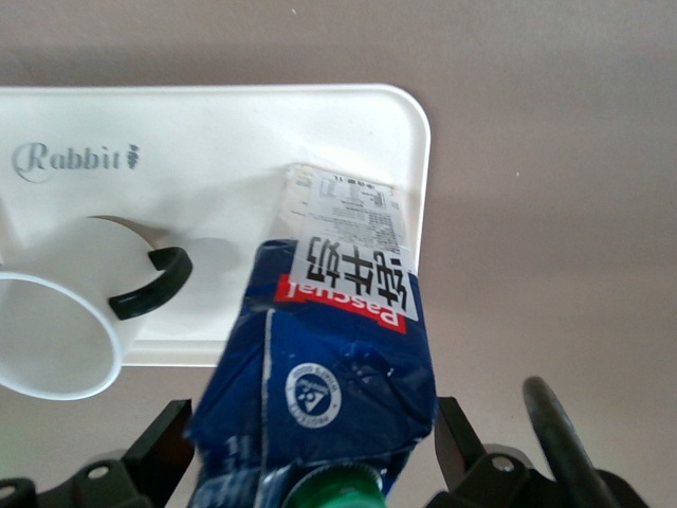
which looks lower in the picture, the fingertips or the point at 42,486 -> The point at 42,486.
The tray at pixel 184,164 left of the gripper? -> yes
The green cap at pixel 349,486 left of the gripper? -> no
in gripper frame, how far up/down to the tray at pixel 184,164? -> Up by 4.2 in.
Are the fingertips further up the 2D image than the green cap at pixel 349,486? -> Yes.
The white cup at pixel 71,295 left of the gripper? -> yes
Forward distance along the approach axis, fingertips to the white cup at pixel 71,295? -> About 2.3 in.
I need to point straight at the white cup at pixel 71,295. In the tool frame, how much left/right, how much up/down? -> Left by 5.3 in; up by 1.2 in.
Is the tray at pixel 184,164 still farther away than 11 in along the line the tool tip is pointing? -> no
